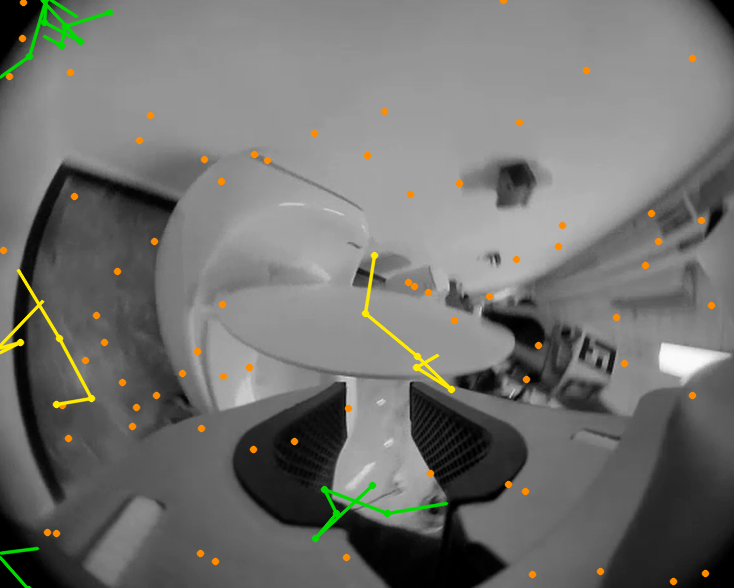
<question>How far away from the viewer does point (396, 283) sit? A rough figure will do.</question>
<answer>1204 millimetres</answer>
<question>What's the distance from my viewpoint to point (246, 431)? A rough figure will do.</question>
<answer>60 millimetres</answer>
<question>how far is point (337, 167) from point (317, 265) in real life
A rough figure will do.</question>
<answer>317 millimetres</answer>
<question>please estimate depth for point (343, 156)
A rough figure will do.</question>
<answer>479 millimetres</answer>
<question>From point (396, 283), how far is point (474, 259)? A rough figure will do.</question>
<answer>855 millimetres</answer>
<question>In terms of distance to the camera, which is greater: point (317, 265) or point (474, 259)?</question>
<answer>point (474, 259)</answer>
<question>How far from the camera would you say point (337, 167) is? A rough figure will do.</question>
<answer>514 millimetres</answer>
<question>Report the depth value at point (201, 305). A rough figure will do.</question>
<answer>228 millimetres</answer>
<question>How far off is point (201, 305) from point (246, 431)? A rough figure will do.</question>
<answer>251 millimetres</answer>
